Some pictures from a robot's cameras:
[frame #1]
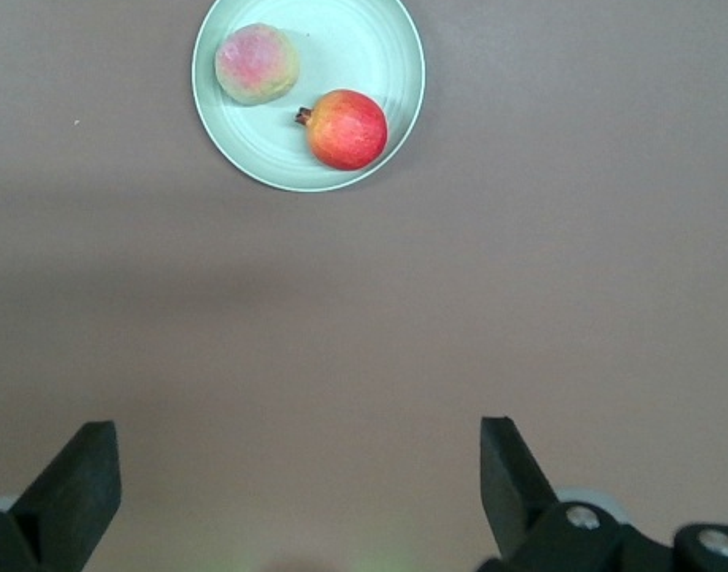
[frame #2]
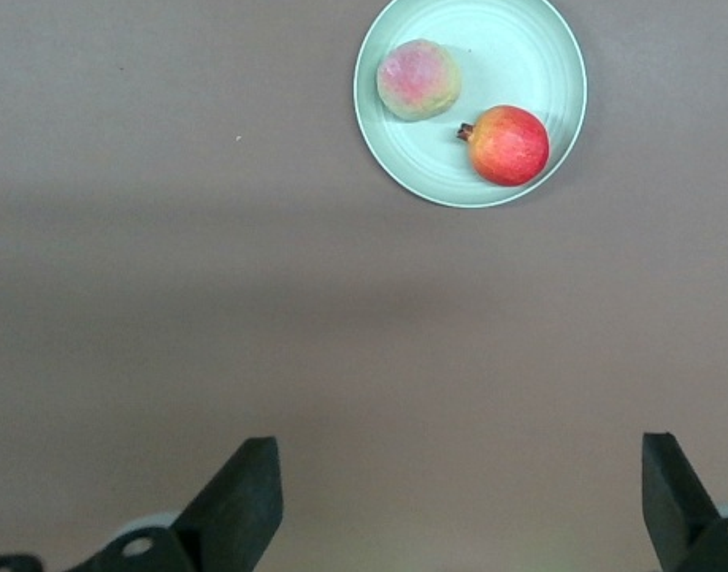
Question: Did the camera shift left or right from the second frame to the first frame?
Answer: right

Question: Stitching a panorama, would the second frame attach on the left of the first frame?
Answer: yes

